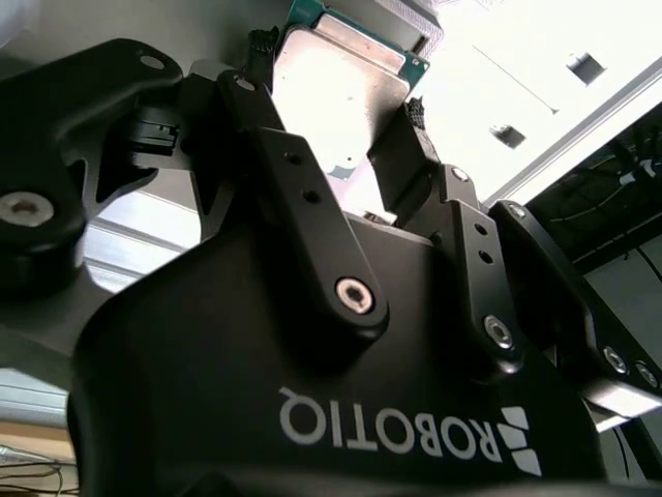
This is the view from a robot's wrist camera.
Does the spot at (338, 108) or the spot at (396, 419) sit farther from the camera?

The spot at (338, 108)

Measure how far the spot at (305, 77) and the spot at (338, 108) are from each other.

Around 17 mm

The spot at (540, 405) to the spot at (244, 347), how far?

Around 61 mm

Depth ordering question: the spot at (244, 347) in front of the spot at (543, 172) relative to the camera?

Yes

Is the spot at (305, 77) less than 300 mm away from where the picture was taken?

Yes

